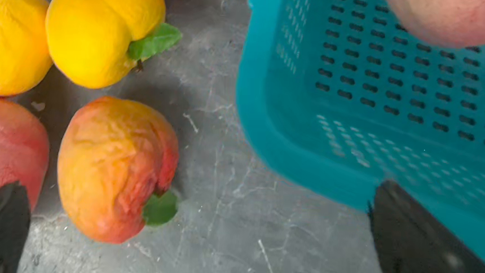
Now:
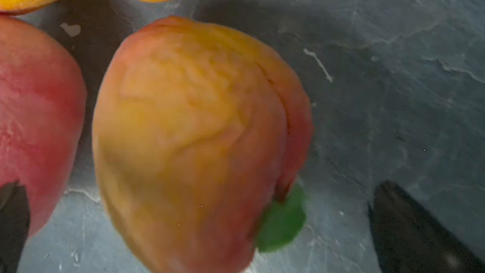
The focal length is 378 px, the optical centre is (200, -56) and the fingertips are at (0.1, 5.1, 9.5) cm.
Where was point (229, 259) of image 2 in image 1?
[128, 220]
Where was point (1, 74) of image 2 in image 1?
[5, 133]
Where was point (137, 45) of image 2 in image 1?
[84, 113]
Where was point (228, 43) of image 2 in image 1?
[134, 110]
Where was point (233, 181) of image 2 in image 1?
[130, 180]
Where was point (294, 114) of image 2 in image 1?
[166, 147]
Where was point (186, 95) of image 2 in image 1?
[109, 137]
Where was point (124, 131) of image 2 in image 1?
[75, 158]
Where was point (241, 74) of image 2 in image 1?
[138, 126]
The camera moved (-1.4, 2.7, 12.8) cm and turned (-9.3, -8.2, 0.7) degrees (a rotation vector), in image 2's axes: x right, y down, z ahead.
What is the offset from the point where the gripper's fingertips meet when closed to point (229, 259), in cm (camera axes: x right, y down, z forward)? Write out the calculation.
Match in image 1: (128, 220)
Lens distortion: small, but non-square pixels can throw off triangulation
Depth: about 9.9 cm
Right of the camera: about 0.8 cm
Down from the camera: about 7.7 cm
Offset = (right, down, depth) - fingertips = (0.8, 7.7, 9.9) - (0.1, 5.1, 9.5) = (0.7, 2.6, 0.4) cm
If I closed now, would that point be between the fingertips? no
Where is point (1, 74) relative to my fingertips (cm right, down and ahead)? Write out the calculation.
Match in image 1: (5, 133)
Lens distortion: small
Corrected for the turn = (5, 133) rotated by (9.3, 8.2, -0.7) degrees = (80, 55)
Shift in x = 80 - 1 = 79 px
Pixels from centre = 80 - 200 = -120 px
Depth = (focal length * move right - pixels from centre * move ahead) / shift = (378 * (-1.4) - (-120) * 12.8) / 79 = (-529.2 - (-1536)) / 79 = 1006.8 / 79 = 12.7 cm
Right of the camera: about -6.6 cm
Down from the camera: about 4.1 cm
Offset = (right, down, depth) - fingertips = (-6.6, 4.1, 12.7) - (0.1, 5.1, 9.5) = (-6.7, -1.0, 3.2) cm
If I closed now, would that point be between the fingertips? no
